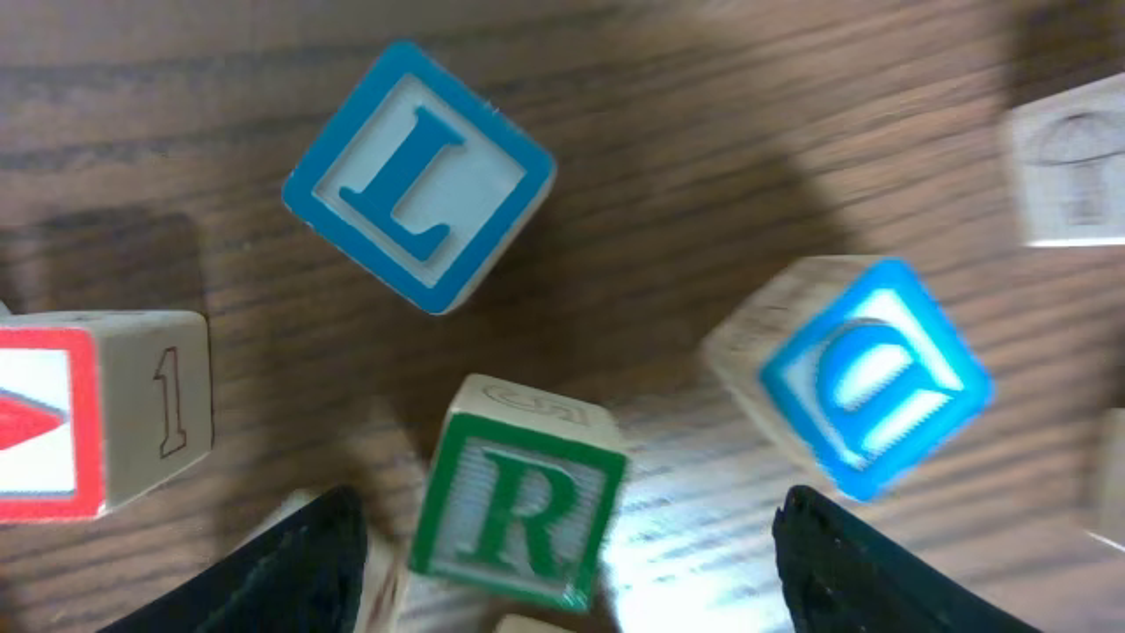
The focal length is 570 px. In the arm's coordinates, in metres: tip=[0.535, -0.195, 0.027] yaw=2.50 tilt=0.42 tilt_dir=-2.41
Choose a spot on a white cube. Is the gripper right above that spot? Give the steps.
White cube: at (108, 428)
Where the gripper would land: (560, 518)
Gap right in the picture ≈ -0.069 m
Gap up in the picture ≈ 0.016 m
Picture right, in the arm's axes = (cos(yaw), sin(yaw)) = (cos(2.50), sin(2.50)) = (-0.801, 0.598)
Picture up, in the arm's axes = (-sin(yaw), cos(yaw)) = (-0.598, -0.801)
Move = gap right * picture right + gap up * picture up = -0.069 * (-0.801, 0.598) + 0.016 * (-0.598, -0.801) = (0.046, -0.054) m
New position = tip + move = (0.535, -0.195) + (0.046, -0.054) = (0.581, -0.249) m
Length of the move = sqrt(0.046^2 + (-0.054)^2) = 0.071 m
Lined up (within 0.02 m)? 0.071 >= 0.02, so no
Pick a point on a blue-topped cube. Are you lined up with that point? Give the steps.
Blue-topped cube: at (419, 181)
Where the gripper would land: (560, 518)
Gap right in the picture ≈ -0.022 m
Gap up in the picture ≈ 0.053 m
Picture right, in the arm's axes = (cos(yaw), sin(yaw)) = (cos(2.50), sin(2.50)) = (-0.801, 0.598)
Picture up, in the arm's axes = (-sin(yaw), cos(yaw)) = (-0.598, -0.801)
Move = gap right * picture right + gap up * picture up = -0.022 * (-0.801, 0.598) + 0.053 * (-0.598, -0.801) = (-0.014, -0.056) m
New position = tip + move = (0.535, -0.195) + (-0.014, -0.056) = (0.521, -0.251) m
Length of the move = sqrt((-0.014)^2 + (-0.056)^2) = 0.058 m
Lined up (within 0.02 m)? 0.058 >= 0.02, so no
